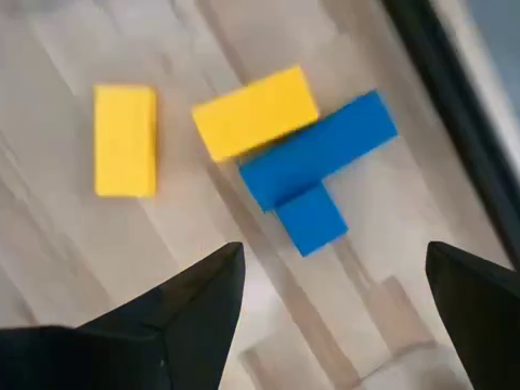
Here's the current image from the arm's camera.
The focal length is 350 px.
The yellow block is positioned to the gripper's left.
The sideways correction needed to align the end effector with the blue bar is 0.3 cm left.
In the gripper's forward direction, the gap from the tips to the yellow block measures 9.1 cm.
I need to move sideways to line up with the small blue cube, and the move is 0.9 cm left.
